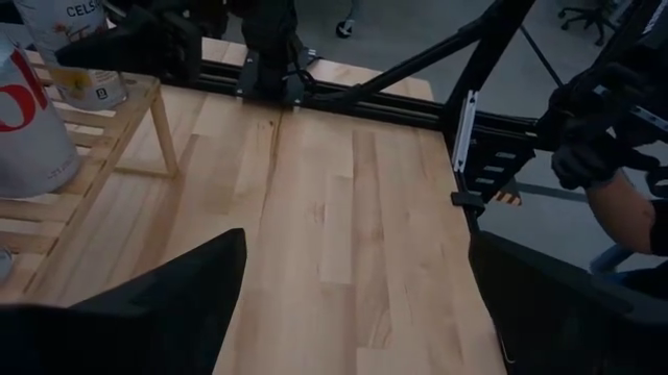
(1) From the tips of the fingers, how far forward along the approach axis is the can at column 61, row 21 (cm)?
Solution: Something like 19.3 cm.
(2) the move, not forward, that aims the claw at the can at column 61, row 21 (cm)?
Solution: Roughly 22.6 cm to the left and 9.1 cm up.
